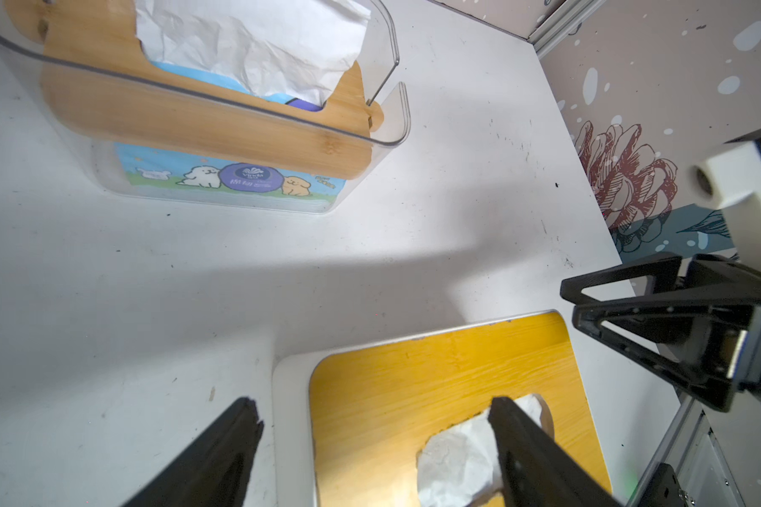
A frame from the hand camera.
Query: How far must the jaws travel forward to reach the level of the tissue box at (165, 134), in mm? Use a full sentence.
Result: The forward distance from the fingertips along the approach axis to the tissue box at (165, 134) is 91 millimeters.
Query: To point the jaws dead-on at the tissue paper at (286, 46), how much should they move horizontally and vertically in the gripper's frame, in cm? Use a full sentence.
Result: The in-plane displacement from the gripper axis to the tissue paper at (286, 46) amounts to 5.0 centimeters left and 11.0 centimeters up.
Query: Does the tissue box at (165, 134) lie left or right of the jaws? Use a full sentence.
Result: In this image, the tissue box at (165, 134) sits on the gripper's left.
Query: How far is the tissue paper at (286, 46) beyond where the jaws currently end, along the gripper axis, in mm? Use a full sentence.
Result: Projected onto the approach axis, the distance from the fingertips to the tissue paper at (286, 46) comes to 127 millimeters.
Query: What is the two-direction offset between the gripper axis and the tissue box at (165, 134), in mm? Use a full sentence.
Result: The alignment correction needed for the tissue box at (165, 134) in gripper coordinates is 107 millimeters left and 71 millimeters up.
